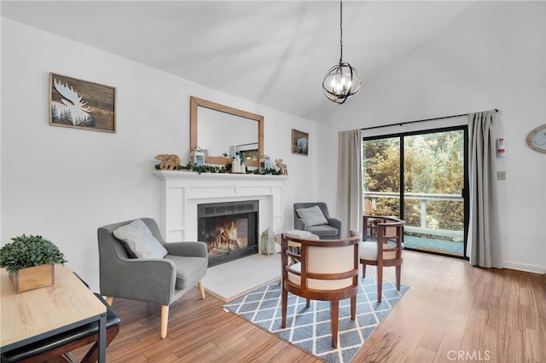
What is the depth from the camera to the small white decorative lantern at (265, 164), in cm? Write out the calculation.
Edges: (265, 155), (265, 173)
Physical size across the view ≈ 30.4 cm
Size in the image = 173 - 155 = 18 px
Focal length ≈ 270 px
Depth = focal length × physical size / size in the image = 270 × 30.4 / 18 = 456.0 cm
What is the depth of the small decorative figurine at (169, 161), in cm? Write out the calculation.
Edges: (154, 158), (180, 159)
Physical size across the view ≈ 29.5 cm
Size in the image = √((180 - 154)² + (159 - 158)²) = 26 px
Depth = focal length × physical size / size in the image = 270 × 29.5 / 26 = 306.3 cm
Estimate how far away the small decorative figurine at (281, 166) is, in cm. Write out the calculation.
Edges: (278, 158), (284, 175)
Physical size across the view ≈ 30.9 cm
Size in the image = √((284 - 278)² + (175 - 158)²) = 18 px
Depth = focal length × physical size / size in the image = 270 × 30.9 / 18 = 463.5 cm
